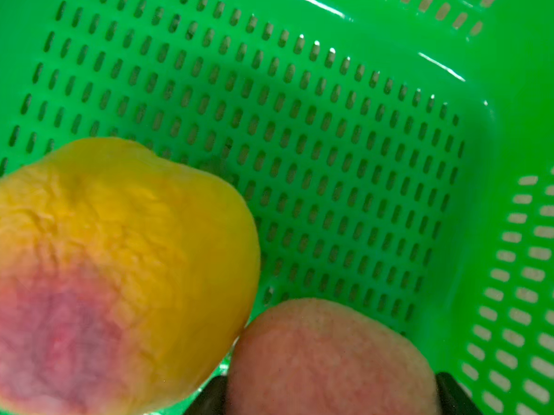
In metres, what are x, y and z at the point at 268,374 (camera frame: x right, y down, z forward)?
(-0.001, 0.035, 0.072)

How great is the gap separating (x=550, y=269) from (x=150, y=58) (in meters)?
0.16

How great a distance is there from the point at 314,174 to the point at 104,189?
0.248 ft

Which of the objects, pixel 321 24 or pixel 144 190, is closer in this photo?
pixel 144 190

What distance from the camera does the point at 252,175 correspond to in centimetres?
12.9

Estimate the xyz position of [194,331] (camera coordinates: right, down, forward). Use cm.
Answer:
(-1.7, 2.5, 7.3)

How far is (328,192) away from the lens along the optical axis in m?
0.13

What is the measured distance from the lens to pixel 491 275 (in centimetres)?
11.4

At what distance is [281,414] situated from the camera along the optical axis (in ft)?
0.21

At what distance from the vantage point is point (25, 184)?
0.238ft

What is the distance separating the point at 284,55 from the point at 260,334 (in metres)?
0.10

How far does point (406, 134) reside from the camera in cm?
12.6

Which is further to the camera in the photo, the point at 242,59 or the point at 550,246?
the point at 242,59

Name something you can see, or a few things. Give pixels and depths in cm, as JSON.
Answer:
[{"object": "pink peach", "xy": [334, 396], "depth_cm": 6.4}, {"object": "yellow peach", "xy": [90, 275], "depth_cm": 6.7}]

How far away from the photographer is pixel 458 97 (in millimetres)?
124

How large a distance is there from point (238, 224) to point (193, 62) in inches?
2.96

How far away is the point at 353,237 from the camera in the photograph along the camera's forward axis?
0.418 feet
